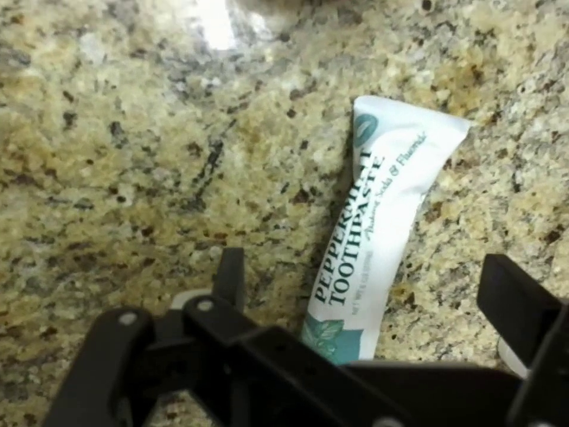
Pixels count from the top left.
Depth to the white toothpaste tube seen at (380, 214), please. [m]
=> 0.196 metres
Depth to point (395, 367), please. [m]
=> 0.096 metres
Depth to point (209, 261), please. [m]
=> 0.213 metres
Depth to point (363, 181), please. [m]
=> 0.192 metres
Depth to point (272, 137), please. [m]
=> 0.202 metres
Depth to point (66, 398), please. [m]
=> 0.081 metres
